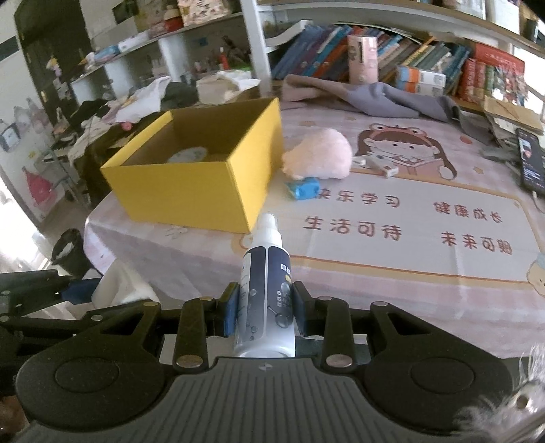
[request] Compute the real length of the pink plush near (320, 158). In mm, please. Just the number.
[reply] 108
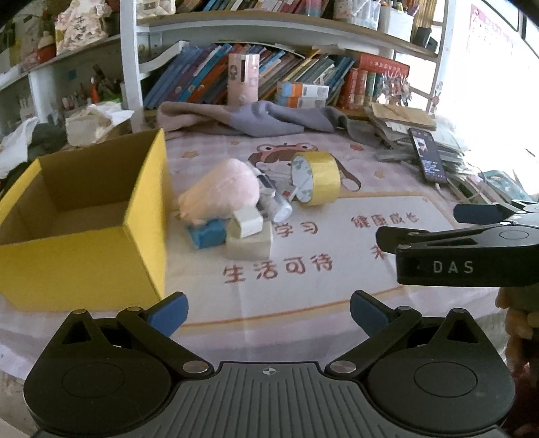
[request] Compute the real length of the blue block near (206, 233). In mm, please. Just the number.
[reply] 45
